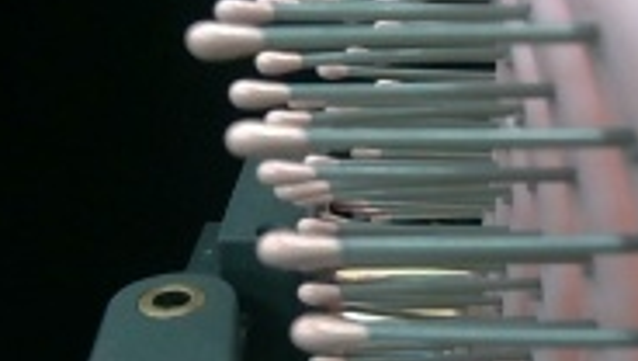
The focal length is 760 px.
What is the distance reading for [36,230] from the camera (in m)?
1.163

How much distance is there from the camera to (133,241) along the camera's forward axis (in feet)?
4.087

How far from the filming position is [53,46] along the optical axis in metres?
1.126

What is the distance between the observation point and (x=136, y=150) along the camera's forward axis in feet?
3.997

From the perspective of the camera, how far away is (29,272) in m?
1.172

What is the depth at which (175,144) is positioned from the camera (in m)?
1.247

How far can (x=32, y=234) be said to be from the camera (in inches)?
45.76

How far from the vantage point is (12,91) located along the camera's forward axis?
43.67 inches

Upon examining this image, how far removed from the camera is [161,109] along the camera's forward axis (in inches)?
48.15
